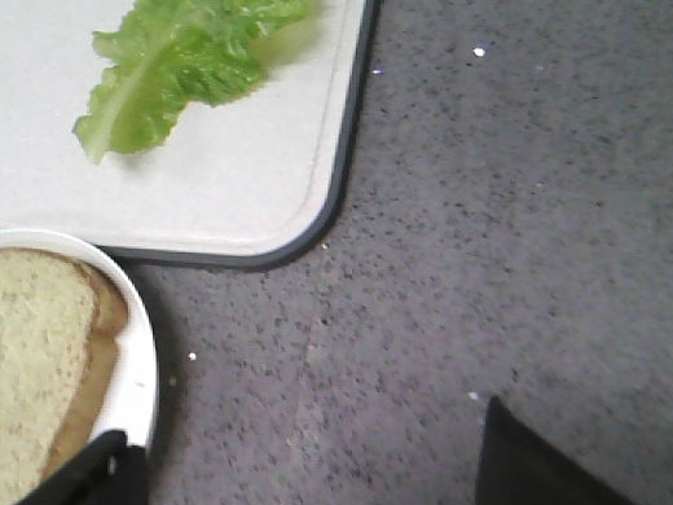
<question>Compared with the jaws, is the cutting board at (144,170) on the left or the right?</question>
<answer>left</answer>
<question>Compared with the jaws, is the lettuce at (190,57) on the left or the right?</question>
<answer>left</answer>
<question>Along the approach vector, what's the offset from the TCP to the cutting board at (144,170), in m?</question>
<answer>0.255</answer>
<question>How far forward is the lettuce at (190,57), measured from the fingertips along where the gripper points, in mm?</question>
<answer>280</answer>
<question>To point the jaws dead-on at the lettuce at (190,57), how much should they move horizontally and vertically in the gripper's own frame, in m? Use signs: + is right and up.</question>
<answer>-0.063, 0.070</answer>
